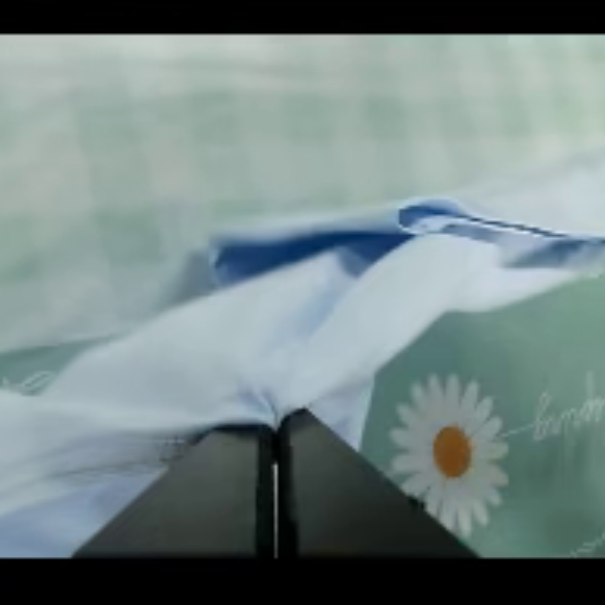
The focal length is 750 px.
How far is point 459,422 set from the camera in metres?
0.571

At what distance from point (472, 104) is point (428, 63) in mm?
53

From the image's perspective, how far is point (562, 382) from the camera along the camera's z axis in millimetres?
645

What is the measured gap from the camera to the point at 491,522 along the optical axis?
571 mm

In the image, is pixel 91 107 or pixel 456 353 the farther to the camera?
pixel 456 353

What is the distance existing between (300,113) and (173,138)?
0.352 feet

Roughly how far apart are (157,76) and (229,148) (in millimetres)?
65

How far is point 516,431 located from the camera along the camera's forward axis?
0.603 metres

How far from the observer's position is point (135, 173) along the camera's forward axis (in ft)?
1.514

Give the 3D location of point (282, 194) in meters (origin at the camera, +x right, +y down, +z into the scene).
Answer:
(-0.014, -0.075, 0.519)

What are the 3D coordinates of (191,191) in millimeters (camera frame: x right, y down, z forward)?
(-71, -71, 480)

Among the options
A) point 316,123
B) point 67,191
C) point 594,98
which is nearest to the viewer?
point 67,191

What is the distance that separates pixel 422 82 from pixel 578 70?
218 millimetres

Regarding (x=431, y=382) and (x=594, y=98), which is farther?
(x=594, y=98)

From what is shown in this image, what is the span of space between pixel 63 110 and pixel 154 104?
0.196 feet

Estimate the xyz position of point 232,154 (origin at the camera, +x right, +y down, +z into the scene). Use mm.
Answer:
(-47, -100, 503)

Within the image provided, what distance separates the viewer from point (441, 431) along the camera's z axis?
0.559 meters

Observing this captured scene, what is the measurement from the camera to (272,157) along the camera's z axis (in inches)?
20.49

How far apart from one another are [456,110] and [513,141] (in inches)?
2.67

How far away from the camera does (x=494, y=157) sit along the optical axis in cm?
64.7

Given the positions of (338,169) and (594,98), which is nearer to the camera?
(338,169)

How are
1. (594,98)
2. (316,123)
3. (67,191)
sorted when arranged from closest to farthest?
1. (67,191)
2. (316,123)
3. (594,98)

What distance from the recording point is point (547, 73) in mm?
712
